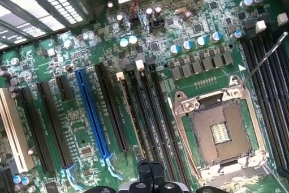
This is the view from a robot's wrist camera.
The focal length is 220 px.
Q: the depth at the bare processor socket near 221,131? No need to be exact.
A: 221 millimeters.
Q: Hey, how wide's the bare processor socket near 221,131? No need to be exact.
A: 78 millimeters.
